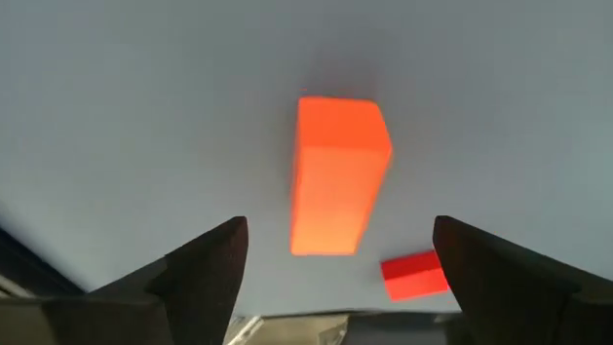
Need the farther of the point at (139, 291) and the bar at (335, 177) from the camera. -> the bar at (335, 177)
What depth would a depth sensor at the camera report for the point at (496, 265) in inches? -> 2.9 inches
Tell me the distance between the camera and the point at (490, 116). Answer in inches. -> 5.0 inches
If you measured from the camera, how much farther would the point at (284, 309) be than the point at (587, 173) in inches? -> 3.7 inches
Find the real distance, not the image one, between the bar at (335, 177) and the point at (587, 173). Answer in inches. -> 5.5 inches
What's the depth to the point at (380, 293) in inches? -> 9.3 inches
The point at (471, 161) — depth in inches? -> 5.7 inches
